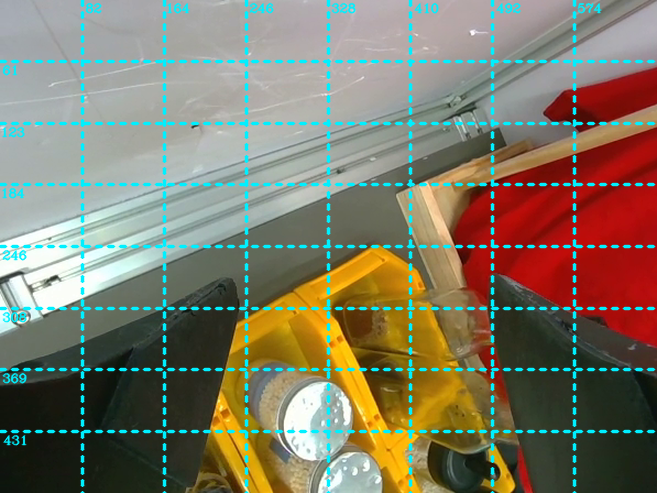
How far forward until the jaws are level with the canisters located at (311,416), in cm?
About 1.7 centimetres.

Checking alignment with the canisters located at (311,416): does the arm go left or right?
The answer is left.

